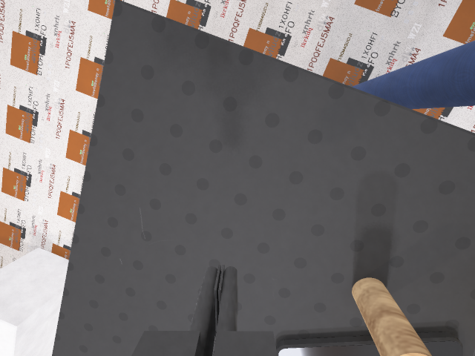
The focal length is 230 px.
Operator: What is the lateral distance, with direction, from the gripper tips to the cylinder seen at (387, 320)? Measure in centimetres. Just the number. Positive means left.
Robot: -10.3
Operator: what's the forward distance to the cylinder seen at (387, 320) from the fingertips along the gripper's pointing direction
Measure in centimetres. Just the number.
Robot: 3.4
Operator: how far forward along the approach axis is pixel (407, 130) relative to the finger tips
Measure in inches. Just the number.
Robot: 2.4
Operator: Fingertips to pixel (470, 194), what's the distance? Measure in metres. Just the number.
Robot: 0.183
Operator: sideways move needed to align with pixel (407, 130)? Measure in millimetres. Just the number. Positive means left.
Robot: -122
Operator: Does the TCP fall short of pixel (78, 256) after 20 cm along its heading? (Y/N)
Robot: N
